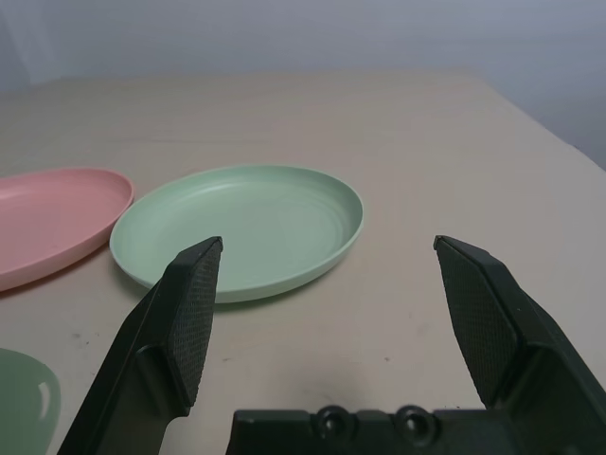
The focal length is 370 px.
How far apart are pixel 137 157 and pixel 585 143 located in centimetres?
89.7

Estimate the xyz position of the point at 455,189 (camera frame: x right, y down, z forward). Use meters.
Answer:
(0.154, -0.037, 0.363)

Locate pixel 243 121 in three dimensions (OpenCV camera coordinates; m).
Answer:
(-0.080, -0.157, 0.555)

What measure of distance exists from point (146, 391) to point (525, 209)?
34.0 centimetres

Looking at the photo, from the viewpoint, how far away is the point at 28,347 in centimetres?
22.2

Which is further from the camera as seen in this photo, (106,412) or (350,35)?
(350,35)

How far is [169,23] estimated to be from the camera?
0.779m

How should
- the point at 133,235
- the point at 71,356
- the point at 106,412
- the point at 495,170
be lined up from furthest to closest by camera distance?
the point at 495,170
the point at 133,235
the point at 71,356
the point at 106,412

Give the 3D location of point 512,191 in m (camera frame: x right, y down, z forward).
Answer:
(0.205, -0.034, 0.353)

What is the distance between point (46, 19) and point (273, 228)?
847 millimetres

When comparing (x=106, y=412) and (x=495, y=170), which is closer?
(x=106, y=412)

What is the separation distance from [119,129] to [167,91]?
19.9 centimetres

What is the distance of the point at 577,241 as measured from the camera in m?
0.286

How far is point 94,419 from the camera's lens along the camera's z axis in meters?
0.070

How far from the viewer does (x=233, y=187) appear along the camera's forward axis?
0.382m

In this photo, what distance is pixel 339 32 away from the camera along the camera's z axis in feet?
2.472

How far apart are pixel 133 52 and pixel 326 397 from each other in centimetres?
87.2

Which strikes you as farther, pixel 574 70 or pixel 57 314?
pixel 574 70

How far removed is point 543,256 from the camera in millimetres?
273

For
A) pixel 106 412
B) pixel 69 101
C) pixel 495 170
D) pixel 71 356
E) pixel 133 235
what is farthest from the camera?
pixel 69 101

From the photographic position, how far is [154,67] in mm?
827

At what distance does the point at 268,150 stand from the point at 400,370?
33.1cm

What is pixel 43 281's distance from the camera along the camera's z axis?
274 millimetres
